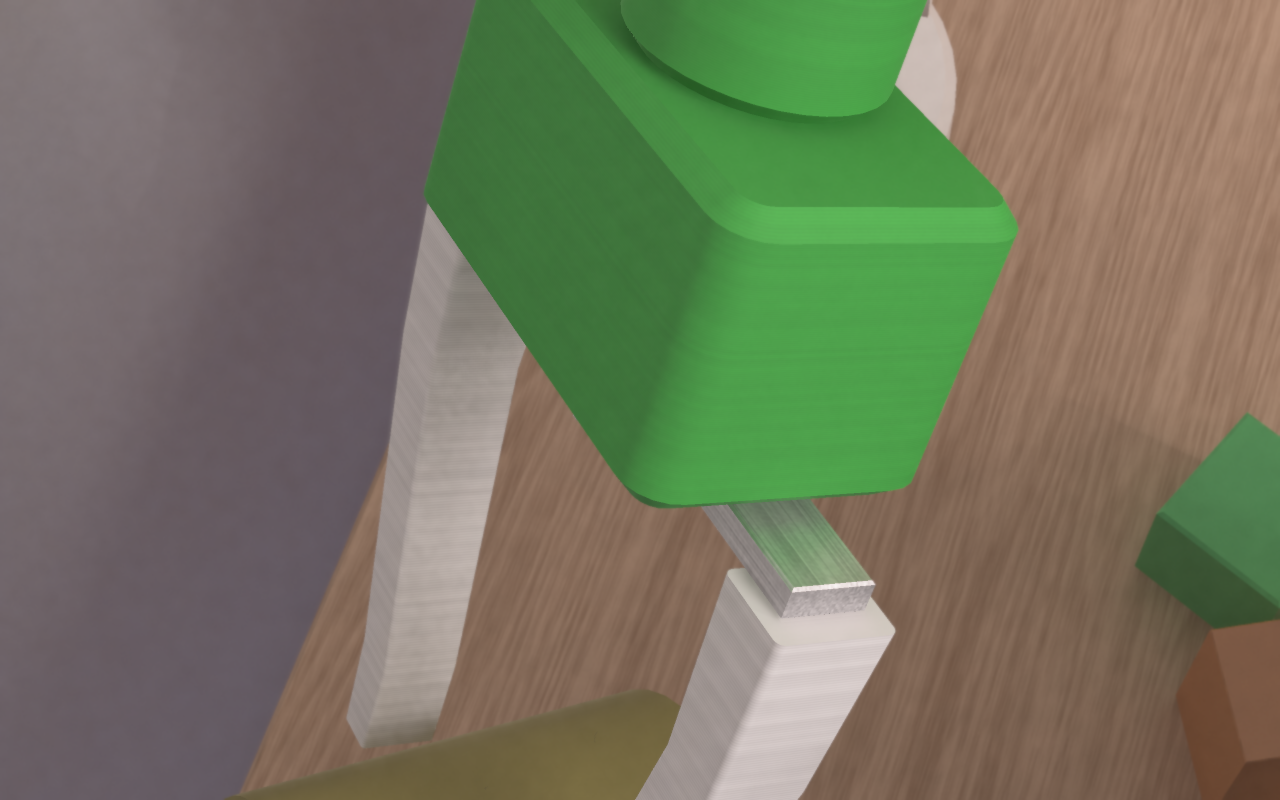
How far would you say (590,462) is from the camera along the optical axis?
81.7 centimetres

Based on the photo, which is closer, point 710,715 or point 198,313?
point 710,715

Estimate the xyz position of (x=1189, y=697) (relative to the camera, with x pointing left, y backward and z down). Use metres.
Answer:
(-0.165, -0.762, 0.089)

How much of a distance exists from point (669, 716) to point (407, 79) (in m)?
0.824

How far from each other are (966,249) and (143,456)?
29.41 inches

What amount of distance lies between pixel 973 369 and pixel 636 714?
35.9 cm

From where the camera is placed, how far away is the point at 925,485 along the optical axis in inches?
31.93

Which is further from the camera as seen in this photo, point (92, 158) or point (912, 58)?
point (92, 158)

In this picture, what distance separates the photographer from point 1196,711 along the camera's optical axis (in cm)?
75.6

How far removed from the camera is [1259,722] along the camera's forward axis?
0.714m

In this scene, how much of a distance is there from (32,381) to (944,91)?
0.350 m

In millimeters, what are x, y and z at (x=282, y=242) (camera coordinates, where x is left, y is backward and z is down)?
(164, -1162, -72)

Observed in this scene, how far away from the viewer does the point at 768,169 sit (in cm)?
35.9

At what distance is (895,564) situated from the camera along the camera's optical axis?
2.624ft

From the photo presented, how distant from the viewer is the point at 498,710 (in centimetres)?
78.2

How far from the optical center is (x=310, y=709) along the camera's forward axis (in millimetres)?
783

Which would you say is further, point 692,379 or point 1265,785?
point 1265,785

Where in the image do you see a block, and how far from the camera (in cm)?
[1223, 532], 75.3 cm
